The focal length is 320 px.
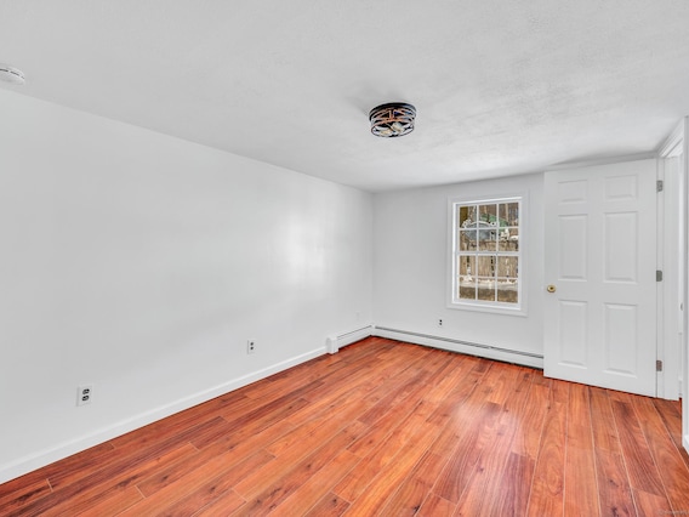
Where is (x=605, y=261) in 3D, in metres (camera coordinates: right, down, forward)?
(2.52, 0.03, 3.21)

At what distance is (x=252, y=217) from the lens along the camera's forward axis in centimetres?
324

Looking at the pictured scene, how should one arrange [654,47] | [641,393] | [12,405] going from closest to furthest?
[654,47], [12,405], [641,393]

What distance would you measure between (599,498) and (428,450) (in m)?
0.91

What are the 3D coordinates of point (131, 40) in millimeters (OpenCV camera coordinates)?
(-939, -959, 1396)

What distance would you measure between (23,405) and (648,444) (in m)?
4.04

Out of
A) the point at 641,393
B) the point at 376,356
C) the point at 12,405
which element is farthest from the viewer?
the point at 376,356

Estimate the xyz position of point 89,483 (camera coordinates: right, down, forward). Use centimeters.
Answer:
(-147, 129, 181)

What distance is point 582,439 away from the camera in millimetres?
2335

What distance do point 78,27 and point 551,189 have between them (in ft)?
12.9

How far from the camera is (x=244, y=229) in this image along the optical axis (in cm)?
316

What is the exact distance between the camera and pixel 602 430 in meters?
2.47

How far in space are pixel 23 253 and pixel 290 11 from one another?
2044 mm

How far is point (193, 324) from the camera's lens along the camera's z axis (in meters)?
2.74

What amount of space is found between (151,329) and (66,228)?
0.91 meters

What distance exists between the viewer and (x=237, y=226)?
3.09 m

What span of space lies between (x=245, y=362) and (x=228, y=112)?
227 cm

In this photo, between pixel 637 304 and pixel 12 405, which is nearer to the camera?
pixel 12 405

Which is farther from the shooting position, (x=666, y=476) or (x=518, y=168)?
(x=518, y=168)

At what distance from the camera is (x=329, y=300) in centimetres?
431

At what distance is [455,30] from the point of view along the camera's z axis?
1356 millimetres

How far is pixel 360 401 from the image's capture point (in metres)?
2.90
